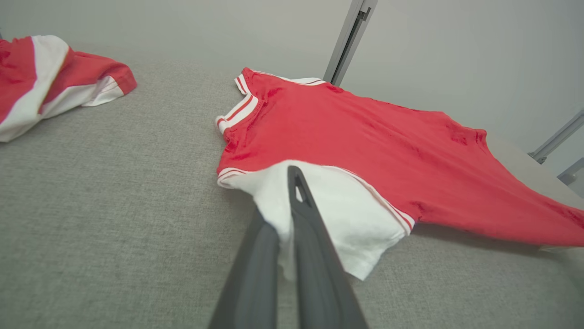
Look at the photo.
So is the spot at 210,114 further from the camera than 50 centimeters, would you say? -> No
Could you estimate how far the spot at 245,142 is from the camera? I need it in cm. -> 22.5 centimeters
Is the spot at 64,78 nearer to the point the photo was taken from than the spot at 449,130? -> Yes
What's the distance between the spot at 210,114 and the spot at 91,102? I need it in cm. -> 11.8 centimeters
What depth does the camera see the spot at 72,214 at? I need it in cm. -> 14.4 centimeters
Tell me how far into the scene the spot at 434,65 sits, measured from the camera. I need it in cm. -> 70.5 centimeters
Looking at this photo, what's the depth of the spot at 91,102? I need it in cm. -> 22.0 centimeters
